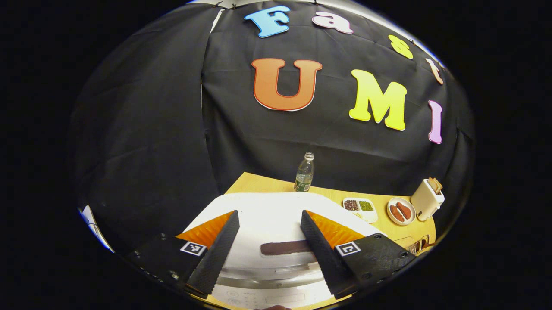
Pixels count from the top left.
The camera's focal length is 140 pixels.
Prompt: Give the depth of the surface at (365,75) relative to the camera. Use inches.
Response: Its depth is about 16.1 in.

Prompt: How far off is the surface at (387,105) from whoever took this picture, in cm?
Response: Close to 43.7 cm.

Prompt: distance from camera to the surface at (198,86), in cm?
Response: It's about 49.6 cm away.

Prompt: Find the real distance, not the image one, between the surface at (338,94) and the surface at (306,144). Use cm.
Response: The distance is about 29.7 cm.

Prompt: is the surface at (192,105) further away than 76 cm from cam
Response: no

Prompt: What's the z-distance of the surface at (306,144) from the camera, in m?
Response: Close to 0.609 m.

